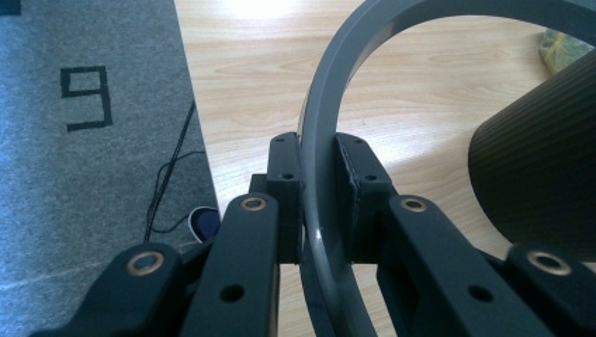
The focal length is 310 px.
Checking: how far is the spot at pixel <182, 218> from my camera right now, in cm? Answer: about 86.8 centimetres
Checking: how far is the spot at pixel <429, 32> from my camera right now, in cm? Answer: about 44.4 centimetres
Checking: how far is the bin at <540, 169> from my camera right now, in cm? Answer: about 28.7 centimetres
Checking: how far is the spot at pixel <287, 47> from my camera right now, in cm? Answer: about 37.1 centimetres
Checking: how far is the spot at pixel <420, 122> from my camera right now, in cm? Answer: about 38.1 centimetres
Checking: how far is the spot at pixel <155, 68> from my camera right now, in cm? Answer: about 100.0 centimetres
